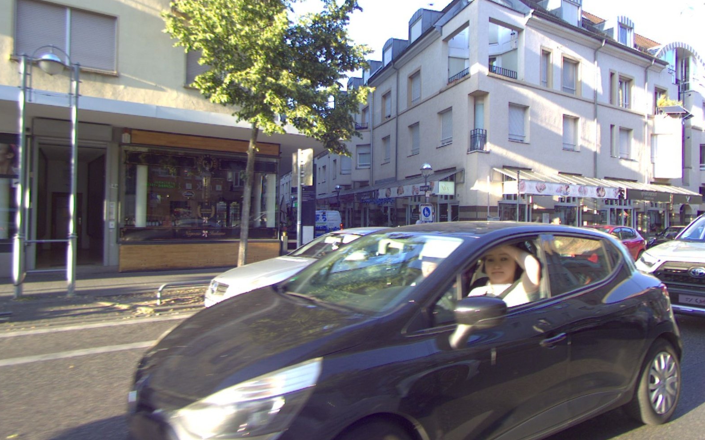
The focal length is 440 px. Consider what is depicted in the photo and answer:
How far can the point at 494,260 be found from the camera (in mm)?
3087

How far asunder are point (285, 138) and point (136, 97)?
4197 mm

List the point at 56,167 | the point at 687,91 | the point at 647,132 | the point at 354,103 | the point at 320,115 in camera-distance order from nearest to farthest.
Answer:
1. the point at 354,103
2. the point at 320,115
3. the point at 56,167
4. the point at 647,132
5. the point at 687,91

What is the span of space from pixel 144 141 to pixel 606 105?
76.8 ft

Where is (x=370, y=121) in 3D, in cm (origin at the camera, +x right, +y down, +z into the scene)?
(123, -655, 3003)

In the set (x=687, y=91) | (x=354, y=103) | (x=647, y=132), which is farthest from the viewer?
(x=687, y=91)

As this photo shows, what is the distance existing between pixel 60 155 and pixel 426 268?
1512 cm

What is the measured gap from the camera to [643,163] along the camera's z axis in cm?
2631

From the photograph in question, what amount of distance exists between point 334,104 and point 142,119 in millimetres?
5104

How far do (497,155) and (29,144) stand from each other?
55.1ft

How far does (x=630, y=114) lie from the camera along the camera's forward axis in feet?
83.4

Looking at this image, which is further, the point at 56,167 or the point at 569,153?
the point at 569,153

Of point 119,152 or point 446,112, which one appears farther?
point 446,112

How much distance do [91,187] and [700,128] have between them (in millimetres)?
35850

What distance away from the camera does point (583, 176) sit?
907 inches

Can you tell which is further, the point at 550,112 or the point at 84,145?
the point at 550,112

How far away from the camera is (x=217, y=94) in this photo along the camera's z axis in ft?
25.0

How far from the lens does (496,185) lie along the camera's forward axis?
19232 millimetres

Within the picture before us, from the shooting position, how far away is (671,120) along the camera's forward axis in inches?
1038

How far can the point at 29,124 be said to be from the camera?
382 inches

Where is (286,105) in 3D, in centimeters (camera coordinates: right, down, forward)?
(-117, -195, 765)

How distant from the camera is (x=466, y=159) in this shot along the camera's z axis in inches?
749

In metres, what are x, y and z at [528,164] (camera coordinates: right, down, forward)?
(8.04, -2.46, 20.52)
